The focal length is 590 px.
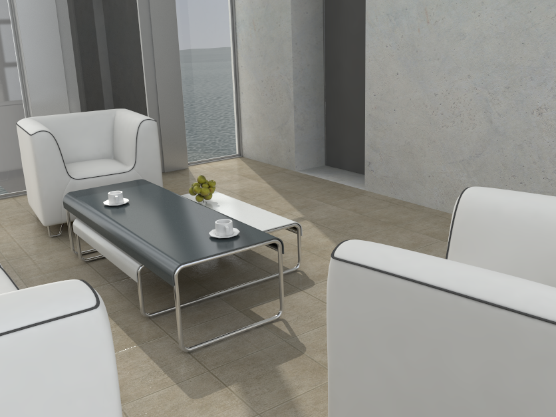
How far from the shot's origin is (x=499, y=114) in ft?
11.7

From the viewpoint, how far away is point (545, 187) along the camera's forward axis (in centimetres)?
341

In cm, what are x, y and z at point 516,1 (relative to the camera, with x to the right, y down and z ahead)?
(135, -117, 332)

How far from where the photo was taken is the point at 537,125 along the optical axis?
3.37 meters

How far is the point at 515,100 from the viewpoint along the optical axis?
3457mm

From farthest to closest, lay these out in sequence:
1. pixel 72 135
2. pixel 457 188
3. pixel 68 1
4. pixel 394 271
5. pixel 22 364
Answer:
1. pixel 68 1
2. pixel 72 135
3. pixel 457 188
4. pixel 394 271
5. pixel 22 364

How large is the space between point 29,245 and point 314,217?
1.85 m

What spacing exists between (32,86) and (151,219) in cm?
250

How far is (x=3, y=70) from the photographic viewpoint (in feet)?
15.1

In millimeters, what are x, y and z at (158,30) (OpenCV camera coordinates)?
(-1055, -1568, 5169)

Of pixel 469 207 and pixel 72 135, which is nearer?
pixel 469 207

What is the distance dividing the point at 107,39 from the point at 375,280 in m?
4.23

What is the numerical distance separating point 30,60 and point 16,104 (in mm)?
381

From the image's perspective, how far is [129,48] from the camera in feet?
16.7

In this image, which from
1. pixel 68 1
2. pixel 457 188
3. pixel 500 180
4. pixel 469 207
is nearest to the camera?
pixel 469 207

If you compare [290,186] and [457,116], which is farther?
[290,186]

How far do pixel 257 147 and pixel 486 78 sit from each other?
268 cm

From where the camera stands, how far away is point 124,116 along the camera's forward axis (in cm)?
420

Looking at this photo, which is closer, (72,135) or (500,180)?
(500,180)

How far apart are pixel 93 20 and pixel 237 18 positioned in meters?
1.41

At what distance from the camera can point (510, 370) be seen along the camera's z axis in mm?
1223

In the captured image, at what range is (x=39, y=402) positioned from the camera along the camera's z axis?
1.24 meters

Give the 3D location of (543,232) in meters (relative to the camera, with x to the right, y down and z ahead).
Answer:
(0.79, 0.07, 1.78)
